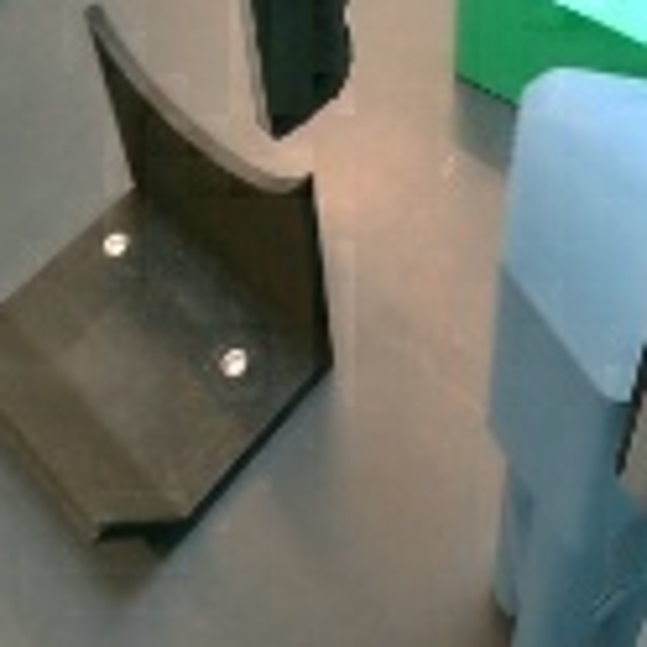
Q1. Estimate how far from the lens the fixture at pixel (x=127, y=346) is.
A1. The distance between the lens and the fixture at pixel (x=127, y=346) is 33.6 centimetres.

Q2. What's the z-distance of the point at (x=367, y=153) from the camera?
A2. The point at (x=367, y=153) is at a depth of 39.0 centimetres.

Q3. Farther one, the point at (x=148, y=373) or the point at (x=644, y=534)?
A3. As for the point at (x=148, y=373) and the point at (x=644, y=534), the farther away is the point at (x=148, y=373).

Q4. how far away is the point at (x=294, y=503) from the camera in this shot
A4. From the look of it, the point at (x=294, y=503) is 29.9 centimetres from the camera.

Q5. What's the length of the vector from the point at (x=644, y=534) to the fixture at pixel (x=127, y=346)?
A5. The 3D distance between the point at (x=644, y=534) and the fixture at pixel (x=127, y=346) comes to 21.2 centimetres.

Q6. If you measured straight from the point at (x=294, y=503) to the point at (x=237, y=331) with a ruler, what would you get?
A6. The distance separating the point at (x=294, y=503) and the point at (x=237, y=331) is roughly 6.3 centimetres.

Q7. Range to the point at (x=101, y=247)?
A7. From the look of it, the point at (x=101, y=247) is 36.5 centimetres from the camera.

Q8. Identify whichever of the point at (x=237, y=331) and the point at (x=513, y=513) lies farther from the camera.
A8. Looking at the point at (x=237, y=331) and the point at (x=513, y=513), the one further back is the point at (x=237, y=331).

